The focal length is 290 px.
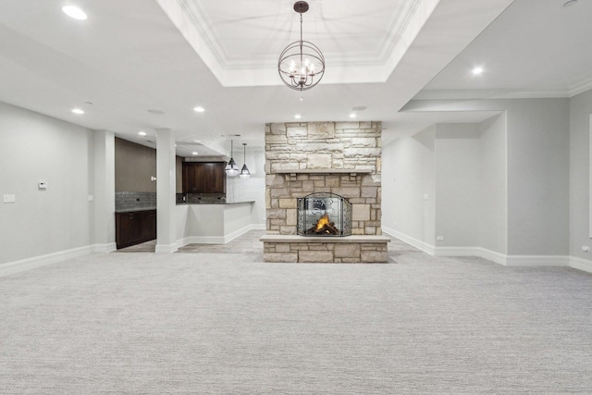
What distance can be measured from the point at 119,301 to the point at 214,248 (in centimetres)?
331

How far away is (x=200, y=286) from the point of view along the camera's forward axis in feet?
12.0

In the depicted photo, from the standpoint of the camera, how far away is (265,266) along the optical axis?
4672 mm

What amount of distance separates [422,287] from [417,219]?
10.1ft

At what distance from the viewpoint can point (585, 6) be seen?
257cm

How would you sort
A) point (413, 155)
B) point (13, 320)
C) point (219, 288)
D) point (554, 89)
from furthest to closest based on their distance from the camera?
point (413, 155), point (554, 89), point (219, 288), point (13, 320)

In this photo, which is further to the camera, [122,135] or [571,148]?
[122,135]

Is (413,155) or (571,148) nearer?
(571,148)

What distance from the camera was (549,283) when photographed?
147 inches

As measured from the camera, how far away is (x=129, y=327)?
2.46 m

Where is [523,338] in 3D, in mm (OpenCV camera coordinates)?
(1794, 1111, 2283)

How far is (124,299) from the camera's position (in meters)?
3.18

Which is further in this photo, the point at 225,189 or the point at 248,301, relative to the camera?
the point at 225,189

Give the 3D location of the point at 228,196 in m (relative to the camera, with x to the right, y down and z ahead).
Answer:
(-2.38, -0.03, 10.25)

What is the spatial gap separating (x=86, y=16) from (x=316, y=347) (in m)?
3.06

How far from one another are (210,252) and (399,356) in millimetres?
4696

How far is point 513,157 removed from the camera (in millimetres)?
4730

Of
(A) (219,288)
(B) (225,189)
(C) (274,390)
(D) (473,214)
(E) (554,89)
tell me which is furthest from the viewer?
(B) (225,189)

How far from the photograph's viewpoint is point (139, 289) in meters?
3.53

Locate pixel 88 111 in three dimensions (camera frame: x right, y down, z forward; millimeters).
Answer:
(-3444, -1427, 4793)

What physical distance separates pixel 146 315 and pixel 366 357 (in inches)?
79.7

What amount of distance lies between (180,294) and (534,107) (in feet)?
19.6

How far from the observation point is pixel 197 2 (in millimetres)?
2479
